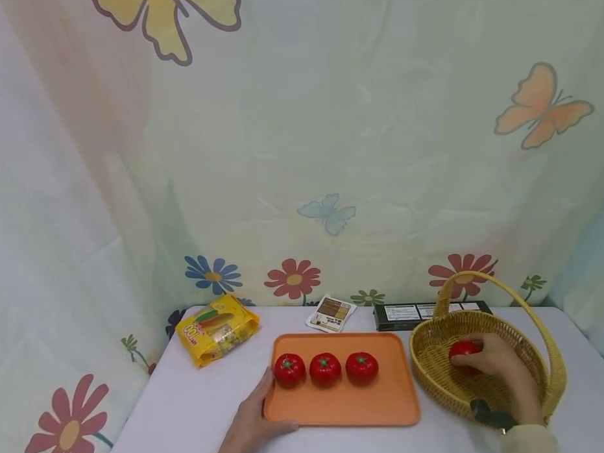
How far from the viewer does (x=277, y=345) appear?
2.440 ft

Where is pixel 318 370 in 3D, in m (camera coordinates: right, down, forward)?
(0.033, 0.331, 0.635)

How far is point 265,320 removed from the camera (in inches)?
32.54

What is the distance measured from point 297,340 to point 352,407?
206mm

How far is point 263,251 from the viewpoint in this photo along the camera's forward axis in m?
0.751

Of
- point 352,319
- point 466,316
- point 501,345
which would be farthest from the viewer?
point 352,319

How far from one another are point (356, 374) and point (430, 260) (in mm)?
334

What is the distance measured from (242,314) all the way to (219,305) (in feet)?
0.257

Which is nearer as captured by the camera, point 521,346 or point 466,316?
point 521,346

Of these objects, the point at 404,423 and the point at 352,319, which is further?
the point at 352,319

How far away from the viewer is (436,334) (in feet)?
2.285

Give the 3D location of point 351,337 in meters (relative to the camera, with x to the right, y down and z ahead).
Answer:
(0.123, 0.302, 0.750)

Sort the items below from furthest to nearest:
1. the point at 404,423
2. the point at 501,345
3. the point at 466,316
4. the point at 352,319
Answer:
1. the point at 352,319
2. the point at 466,316
3. the point at 404,423
4. the point at 501,345

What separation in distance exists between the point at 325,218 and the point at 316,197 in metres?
0.066

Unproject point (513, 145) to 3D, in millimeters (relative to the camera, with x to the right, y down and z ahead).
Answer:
(391, -166, 557)

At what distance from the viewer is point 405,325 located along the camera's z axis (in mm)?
747

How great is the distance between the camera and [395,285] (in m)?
0.791

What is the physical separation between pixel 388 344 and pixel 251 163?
0.550 m

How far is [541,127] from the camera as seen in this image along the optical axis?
20.94 inches

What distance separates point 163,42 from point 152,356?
29.45 inches

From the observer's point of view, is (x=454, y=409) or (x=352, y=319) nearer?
(x=454, y=409)

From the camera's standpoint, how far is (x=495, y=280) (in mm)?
492

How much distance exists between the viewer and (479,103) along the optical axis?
52.3 cm
